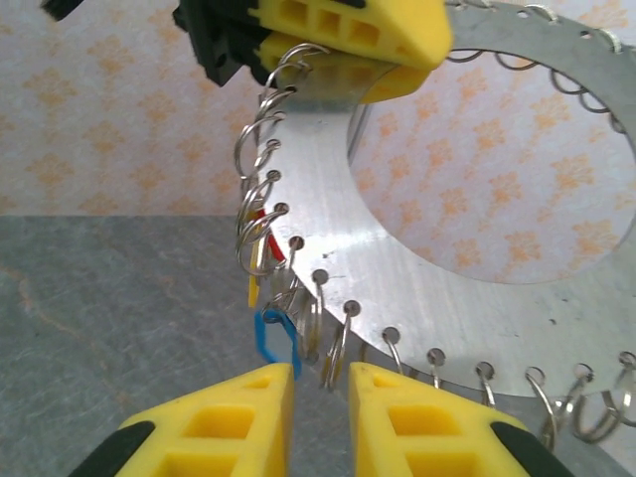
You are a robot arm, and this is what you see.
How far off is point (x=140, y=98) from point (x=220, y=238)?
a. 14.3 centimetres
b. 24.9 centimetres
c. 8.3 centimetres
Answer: b
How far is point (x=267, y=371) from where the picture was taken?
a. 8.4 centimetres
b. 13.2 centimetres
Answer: a
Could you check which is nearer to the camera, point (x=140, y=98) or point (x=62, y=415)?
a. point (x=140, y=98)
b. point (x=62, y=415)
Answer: b
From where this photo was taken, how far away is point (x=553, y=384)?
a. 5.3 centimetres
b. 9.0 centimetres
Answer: b
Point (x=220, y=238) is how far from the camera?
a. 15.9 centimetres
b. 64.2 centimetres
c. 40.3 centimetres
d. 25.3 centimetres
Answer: b
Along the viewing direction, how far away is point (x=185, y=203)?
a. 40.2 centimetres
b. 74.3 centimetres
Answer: b
